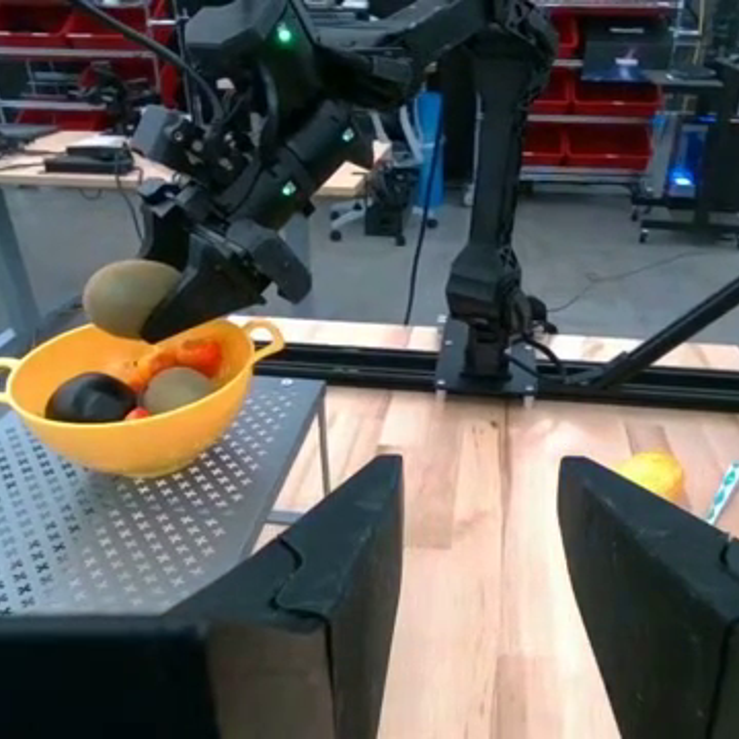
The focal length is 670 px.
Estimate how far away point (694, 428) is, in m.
0.777
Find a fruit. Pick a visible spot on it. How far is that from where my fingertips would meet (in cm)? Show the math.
Where the fingertips would meet: pixel (485, 492), depth ≈ 11.0 cm
Fruit: pixel (179, 386), depth ≈ 43.7 cm
Ahead = object depth - fingertip depth = 43.7 - 11.0 = 32.7 cm
Right of the fingertips ≈ -17.1 cm
Down from the fingertips ≈ -1.2 cm
Straight-line distance = √(ahead² + right² + down²) = √(32.7² + (-17.1)² + (-1.2)²) = 36.9 cm
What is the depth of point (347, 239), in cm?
386.2
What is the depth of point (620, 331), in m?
2.949
